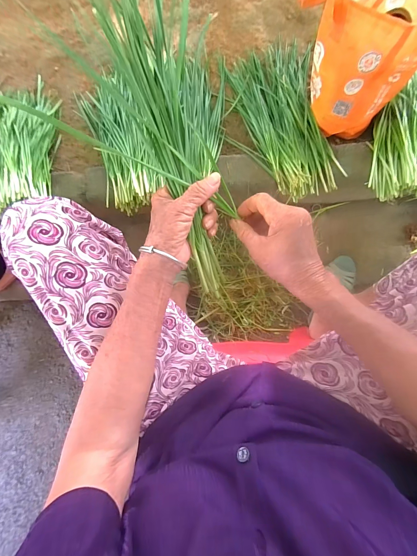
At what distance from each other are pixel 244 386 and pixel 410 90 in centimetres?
77.5

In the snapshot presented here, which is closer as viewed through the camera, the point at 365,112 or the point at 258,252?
the point at 258,252

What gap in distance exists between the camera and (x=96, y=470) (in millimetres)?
247

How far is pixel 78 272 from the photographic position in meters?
0.301

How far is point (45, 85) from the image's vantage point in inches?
30.71

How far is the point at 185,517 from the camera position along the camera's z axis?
0.691 feet

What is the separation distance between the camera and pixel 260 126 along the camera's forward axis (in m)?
0.664

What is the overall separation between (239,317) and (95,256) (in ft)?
1.642

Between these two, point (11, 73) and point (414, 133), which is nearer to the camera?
point (414, 133)

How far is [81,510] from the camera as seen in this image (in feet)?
0.699

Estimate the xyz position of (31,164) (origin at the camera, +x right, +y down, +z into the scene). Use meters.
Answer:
(-0.460, -0.295, 0.682)

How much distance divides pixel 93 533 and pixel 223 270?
609 mm

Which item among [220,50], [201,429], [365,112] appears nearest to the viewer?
[201,429]

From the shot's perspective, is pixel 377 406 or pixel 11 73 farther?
pixel 11 73

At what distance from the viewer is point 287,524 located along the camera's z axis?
0.197m

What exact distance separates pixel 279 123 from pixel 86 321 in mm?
660

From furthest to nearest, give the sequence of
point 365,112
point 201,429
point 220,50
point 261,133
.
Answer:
point 220,50, point 261,133, point 365,112, point 201,429

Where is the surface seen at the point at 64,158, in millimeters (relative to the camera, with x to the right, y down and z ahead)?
(-417, -347, 761)

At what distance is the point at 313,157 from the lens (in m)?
0.626

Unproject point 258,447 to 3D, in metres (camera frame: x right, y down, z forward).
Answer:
(0.047, 0.159, 0.247)

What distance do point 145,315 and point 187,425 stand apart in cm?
13.6

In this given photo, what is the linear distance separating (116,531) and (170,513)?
0.046 m

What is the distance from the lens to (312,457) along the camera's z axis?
0.230 m
